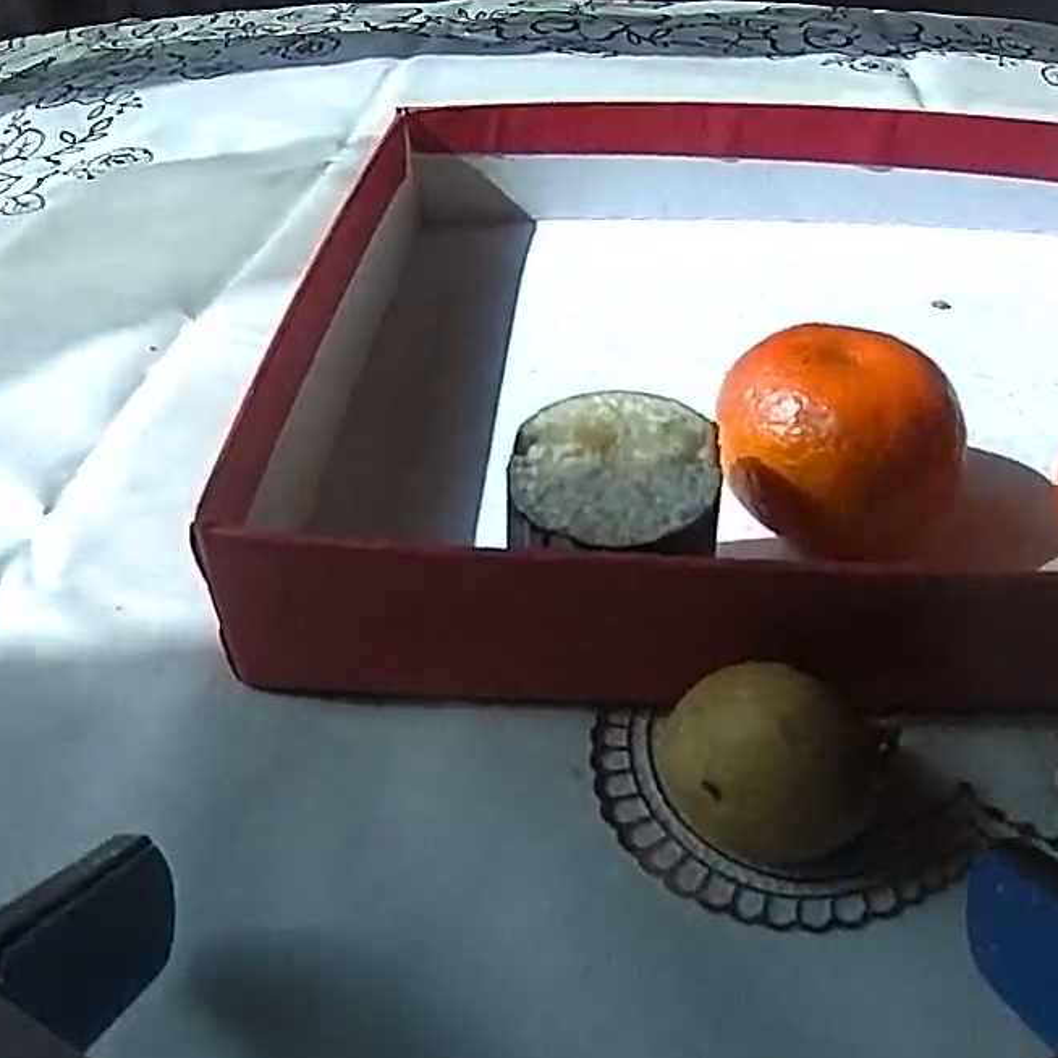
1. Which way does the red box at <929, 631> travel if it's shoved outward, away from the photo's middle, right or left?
Right.
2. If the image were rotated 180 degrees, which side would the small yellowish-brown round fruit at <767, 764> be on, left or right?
Left.
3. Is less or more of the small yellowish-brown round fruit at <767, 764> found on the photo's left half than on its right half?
Less.
